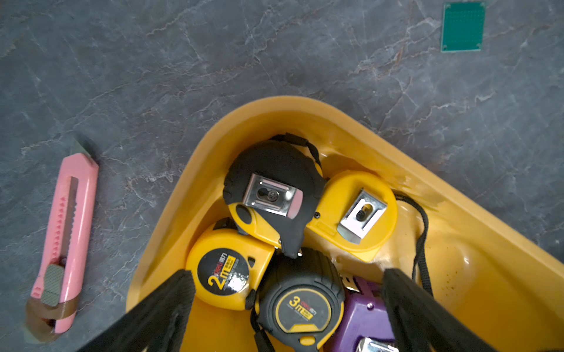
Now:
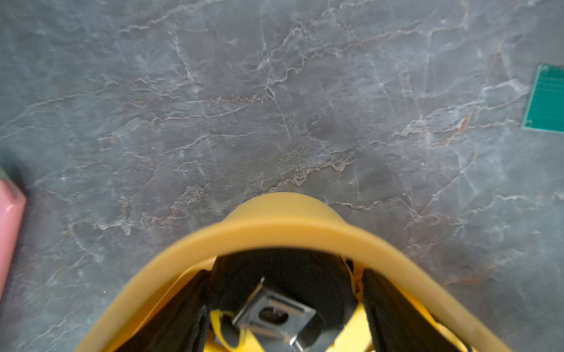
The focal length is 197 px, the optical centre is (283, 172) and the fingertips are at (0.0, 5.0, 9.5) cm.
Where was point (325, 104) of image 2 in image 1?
[297, 60]
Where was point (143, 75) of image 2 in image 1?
[167, 62]
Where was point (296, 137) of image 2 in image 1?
[280, 88]
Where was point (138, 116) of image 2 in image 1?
[167, 92]
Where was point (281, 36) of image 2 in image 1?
[258, 17]
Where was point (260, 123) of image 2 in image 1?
[253, 82]
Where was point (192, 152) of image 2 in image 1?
[208, 112]
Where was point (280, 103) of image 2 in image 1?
[265, 65]
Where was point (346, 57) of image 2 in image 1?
[306, 24]
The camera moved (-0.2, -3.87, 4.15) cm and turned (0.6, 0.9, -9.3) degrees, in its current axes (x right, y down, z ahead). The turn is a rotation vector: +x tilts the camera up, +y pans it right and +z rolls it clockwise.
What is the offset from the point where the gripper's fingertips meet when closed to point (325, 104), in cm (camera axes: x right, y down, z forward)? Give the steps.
Same point in image 1: (297, 60)
Lens distortion: small, but non-square pixels can throw off triangulation
Depth ≈ 10.1 cm
Right of the camera ≈ 2.2 cm
Down from the camera ≈ -3.2 cm
From the fingertips = (right, down, depth) − fingertips = (2.2, -3.2, 10.1) − (0.0, 5.0, 9.5) = (2.2, -8.2, 0.6) cm
Between the fingers? no
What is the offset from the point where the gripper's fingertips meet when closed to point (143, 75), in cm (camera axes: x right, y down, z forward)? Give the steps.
Same point in image 1: (167, 62)
Lens distortion: small
Corrected for the turn = (167, 62) rotated by (-0.6, -0.9, 9.3) degrees = (183, 46)
Parallax in x = 183 − 143 = 40 px
Pixels from centre = 183 − 283 = -100 px
Depth = (focal length × move right − pixels from centre × move ahead) / parallax = (197 × (-0.2) − (-100) × 4.15) / 40 = (-39.4 − (-415)) / 40 = 375.6 / 40 = 9.4 cm
Right of the camera ≈ -6.7 cm
Down from the camera ≈ -4.3 cm
From the fingertips = (right, down, depth) − fingertips = (-6.7, -4.3, 9.4) − (0.0, 5.0, 9.5) = (-6.7, -9.3, -0.1) cm
Between the fingers? no
